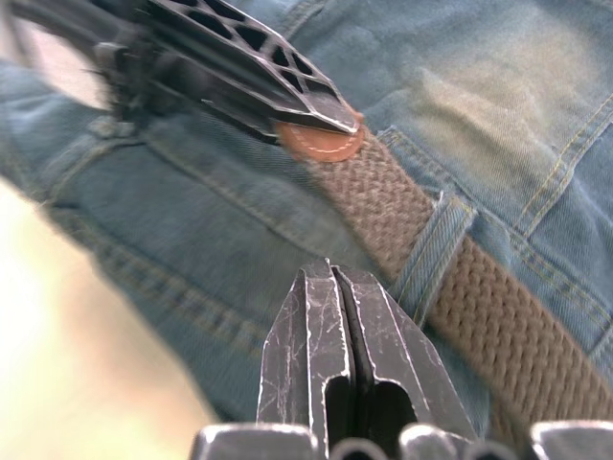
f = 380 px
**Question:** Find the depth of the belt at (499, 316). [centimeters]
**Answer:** 12.1 cm

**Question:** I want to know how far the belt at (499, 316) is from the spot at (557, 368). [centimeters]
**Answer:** 2.4 cm

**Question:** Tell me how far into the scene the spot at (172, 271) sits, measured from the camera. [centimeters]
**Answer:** 15.1 cm

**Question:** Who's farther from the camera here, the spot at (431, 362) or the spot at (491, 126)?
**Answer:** the spot at (491, 126)

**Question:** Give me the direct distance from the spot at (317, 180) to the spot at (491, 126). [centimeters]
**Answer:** 13.8 cm

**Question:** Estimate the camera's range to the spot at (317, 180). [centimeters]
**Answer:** 12.9 cm

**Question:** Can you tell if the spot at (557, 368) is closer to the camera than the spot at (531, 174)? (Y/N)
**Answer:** Y

